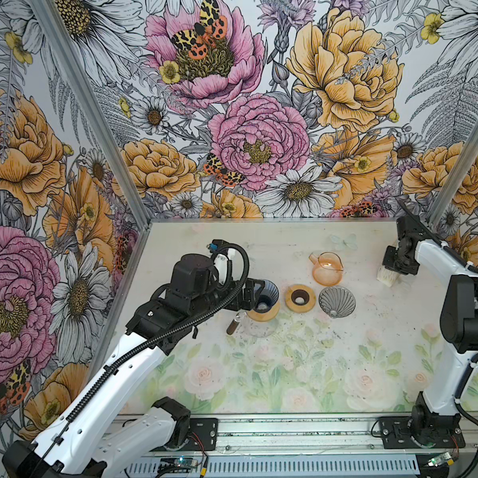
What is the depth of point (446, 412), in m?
0.640
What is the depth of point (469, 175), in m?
1.055
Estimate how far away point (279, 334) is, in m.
0.928
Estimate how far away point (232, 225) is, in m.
1.241
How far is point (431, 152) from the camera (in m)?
1.050
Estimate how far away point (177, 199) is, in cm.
119.9
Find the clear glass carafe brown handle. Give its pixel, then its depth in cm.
(255, 329), 93.9 cm
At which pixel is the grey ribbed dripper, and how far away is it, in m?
(337, 302), 0.957 m
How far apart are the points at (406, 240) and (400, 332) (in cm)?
34.0
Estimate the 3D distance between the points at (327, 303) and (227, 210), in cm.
58.1
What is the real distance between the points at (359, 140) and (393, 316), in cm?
59.0
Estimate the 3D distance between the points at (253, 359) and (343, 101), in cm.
81.4
